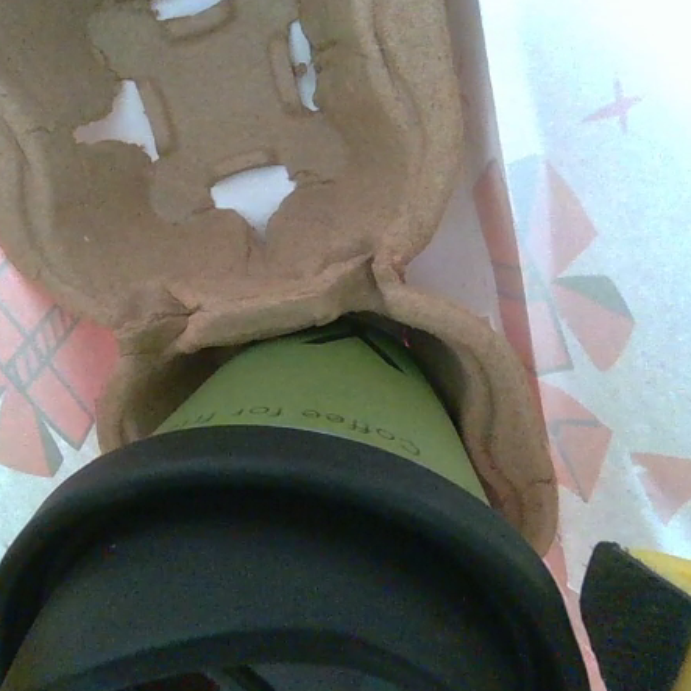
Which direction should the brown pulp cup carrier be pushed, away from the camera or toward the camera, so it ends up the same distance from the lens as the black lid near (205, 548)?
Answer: toward the camera
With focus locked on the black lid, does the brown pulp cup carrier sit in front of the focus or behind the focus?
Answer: behind the focus
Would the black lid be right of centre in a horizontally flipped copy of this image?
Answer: yes
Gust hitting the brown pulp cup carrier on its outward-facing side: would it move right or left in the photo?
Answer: right
